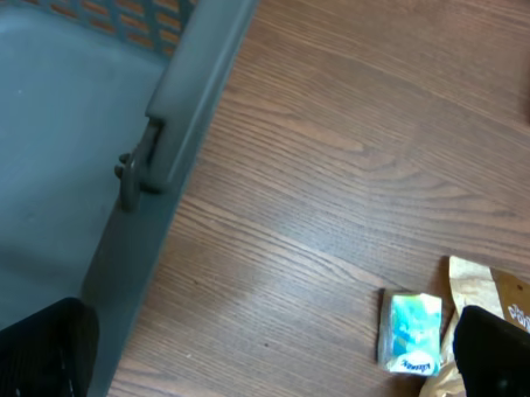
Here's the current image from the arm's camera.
To grasp the teal packet at (412, 311), the gripper must open about 0.055 m.
